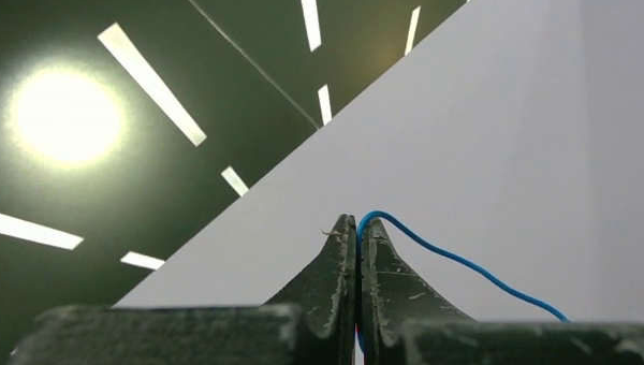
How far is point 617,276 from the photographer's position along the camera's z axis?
69.8 cm

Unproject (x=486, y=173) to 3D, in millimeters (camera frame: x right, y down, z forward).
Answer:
(277, -15, 757)

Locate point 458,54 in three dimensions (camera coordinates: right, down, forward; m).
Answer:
(0.249, -0.233, 0.816)

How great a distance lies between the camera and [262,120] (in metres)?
2.703

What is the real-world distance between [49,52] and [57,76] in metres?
0.103

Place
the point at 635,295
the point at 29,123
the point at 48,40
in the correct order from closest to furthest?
the point at 635,295, the point at 48,40, the point at 29,123

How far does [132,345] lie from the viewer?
3.4cm

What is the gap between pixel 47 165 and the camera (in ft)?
6.303

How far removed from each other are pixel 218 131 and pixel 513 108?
193.0 cm

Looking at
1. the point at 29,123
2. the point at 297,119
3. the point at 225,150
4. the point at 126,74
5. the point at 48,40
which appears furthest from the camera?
the point at 297,119

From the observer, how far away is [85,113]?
1870 millimetres

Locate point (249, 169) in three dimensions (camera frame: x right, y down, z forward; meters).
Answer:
(-0.442, -0.086, 2.927)

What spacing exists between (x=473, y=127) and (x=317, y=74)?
6.769 ft

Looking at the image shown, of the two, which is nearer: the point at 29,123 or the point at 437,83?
the point at 437,83

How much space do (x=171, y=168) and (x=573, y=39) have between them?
2037mm

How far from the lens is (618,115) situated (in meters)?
0.764

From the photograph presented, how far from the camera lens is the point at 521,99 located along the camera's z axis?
2.575 ft

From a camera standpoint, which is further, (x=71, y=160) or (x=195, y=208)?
(x=195, y=208)

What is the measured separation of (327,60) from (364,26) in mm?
303

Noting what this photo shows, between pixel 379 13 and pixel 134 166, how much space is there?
5.304 feet

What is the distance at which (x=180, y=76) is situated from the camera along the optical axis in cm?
207.3

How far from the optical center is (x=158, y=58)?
6.342ft

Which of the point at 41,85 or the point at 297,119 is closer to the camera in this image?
the point at 41,85
